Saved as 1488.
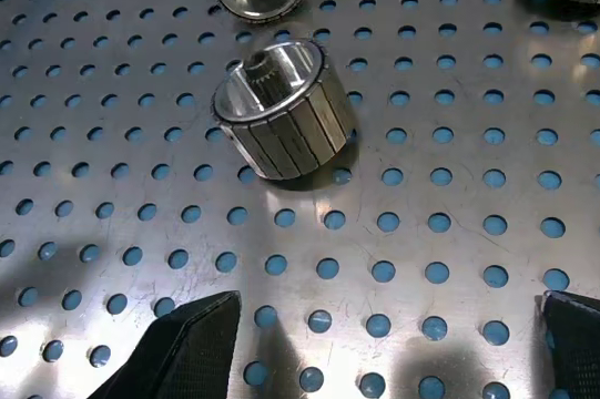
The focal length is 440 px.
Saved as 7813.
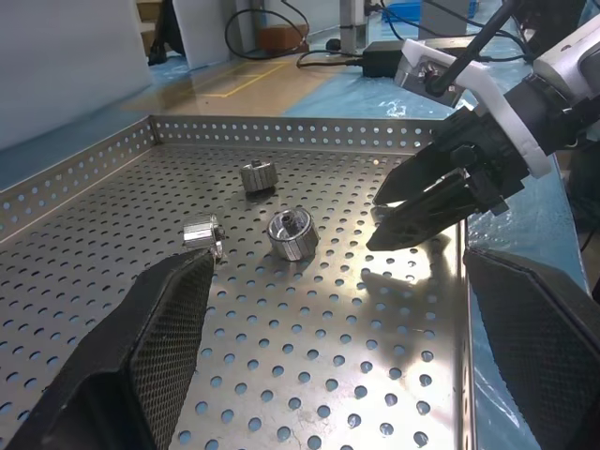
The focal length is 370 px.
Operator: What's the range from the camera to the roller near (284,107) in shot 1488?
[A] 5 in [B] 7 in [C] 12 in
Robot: A
